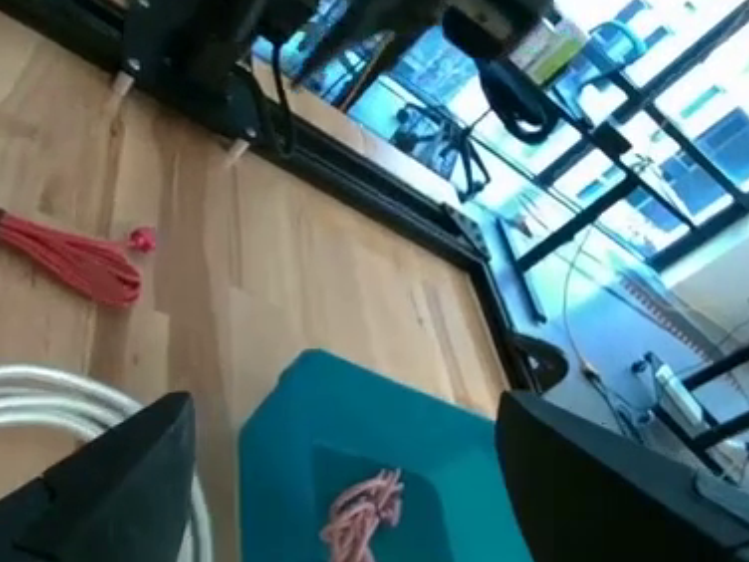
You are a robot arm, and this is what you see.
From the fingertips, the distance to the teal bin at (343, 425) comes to 0.29 m.
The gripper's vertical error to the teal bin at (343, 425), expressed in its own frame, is 0.15 m down.
